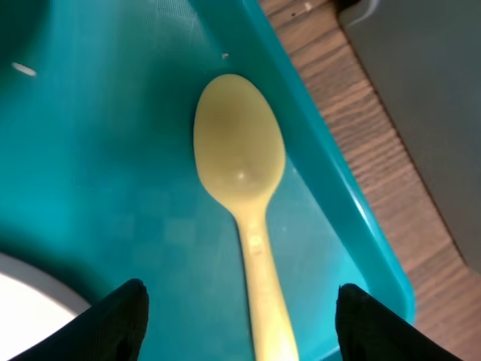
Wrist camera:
[INFO] the pale yellow spoon at 238,146 alignment move from the gripper axis (m; positive means right and down): -0.001, -0.032
[INFO] fingertips to the pale yellow spoon at 238,146 along approach axis (m): 0.039
